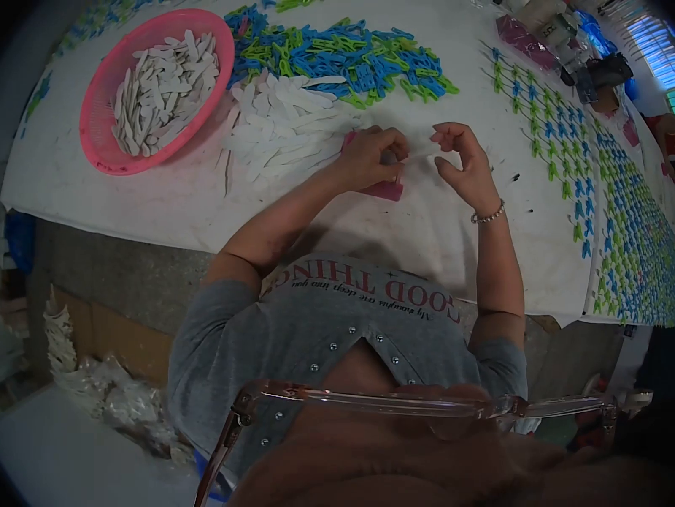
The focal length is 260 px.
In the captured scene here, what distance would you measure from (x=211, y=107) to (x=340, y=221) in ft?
0.951

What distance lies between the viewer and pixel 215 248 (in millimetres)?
432

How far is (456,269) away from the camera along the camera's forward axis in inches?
17.80

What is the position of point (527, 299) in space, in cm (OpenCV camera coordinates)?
(43.6, 10.4, 47.5)

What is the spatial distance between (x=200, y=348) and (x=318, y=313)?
0.115 meters

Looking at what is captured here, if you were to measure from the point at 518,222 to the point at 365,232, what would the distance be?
1.135ft

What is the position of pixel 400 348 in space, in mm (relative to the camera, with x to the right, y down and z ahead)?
(60, 90, 229)

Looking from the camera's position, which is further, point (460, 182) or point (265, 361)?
point (460, 182)

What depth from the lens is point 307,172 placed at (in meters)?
0.422

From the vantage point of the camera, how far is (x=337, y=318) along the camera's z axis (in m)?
0.239

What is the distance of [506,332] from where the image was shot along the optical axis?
299 mm

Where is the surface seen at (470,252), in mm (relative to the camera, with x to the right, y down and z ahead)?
(255, -3, 453)

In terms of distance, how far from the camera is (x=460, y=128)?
0.280 meters

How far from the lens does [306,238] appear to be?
428mm

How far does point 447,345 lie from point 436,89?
471 mm

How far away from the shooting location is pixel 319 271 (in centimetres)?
28.0

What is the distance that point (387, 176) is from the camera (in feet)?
1.187

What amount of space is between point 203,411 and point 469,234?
0.492m

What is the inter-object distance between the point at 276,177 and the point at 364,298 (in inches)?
10.43
